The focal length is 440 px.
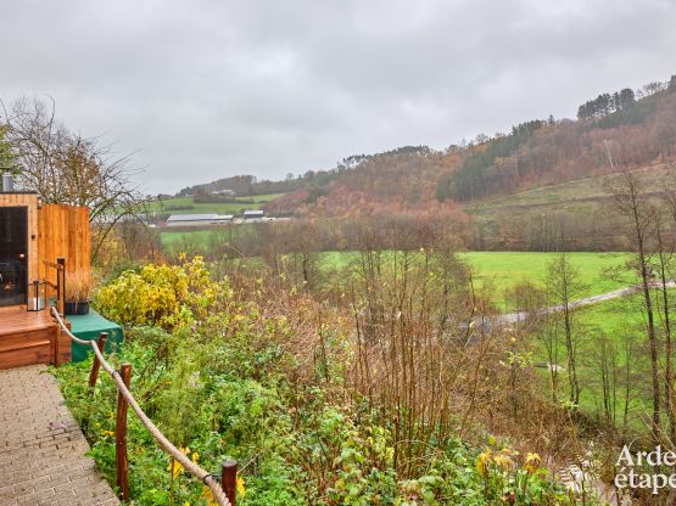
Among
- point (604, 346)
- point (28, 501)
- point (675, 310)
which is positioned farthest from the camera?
point (604, 346)

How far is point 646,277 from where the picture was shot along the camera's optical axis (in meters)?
14.5

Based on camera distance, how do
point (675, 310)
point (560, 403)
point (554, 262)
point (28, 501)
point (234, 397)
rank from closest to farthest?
point (28, 501), point (560, 403), point (234, 397), point (675, 310), point (554, 262)

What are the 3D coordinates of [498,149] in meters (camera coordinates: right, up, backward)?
(15.86, 10.29, -43.22)

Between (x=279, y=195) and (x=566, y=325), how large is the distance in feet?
86.0

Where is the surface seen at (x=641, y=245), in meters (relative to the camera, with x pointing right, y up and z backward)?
(10.27, 0.27, -14.88)

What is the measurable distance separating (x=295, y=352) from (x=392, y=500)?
2.97 metres

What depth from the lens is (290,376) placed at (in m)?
5.66

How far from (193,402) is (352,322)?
342cm

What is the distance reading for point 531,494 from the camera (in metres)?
3.72

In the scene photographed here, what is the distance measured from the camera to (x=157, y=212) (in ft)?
48.2

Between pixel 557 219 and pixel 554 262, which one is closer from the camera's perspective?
pixel 554 262

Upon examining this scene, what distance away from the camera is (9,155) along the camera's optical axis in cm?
1584

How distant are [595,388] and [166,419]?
1738cm

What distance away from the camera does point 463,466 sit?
4292mm

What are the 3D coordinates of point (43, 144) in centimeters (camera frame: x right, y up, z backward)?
(-957, 354, -1403)

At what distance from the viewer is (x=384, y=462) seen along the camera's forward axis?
3855mm

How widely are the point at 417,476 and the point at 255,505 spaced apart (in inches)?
57.6

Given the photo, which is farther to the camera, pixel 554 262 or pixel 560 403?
pixel 554 262

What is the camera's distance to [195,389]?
4254 millimetres

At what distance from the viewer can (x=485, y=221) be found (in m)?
31.9

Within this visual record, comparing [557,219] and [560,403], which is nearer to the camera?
[560,403]

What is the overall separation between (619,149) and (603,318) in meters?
18.6
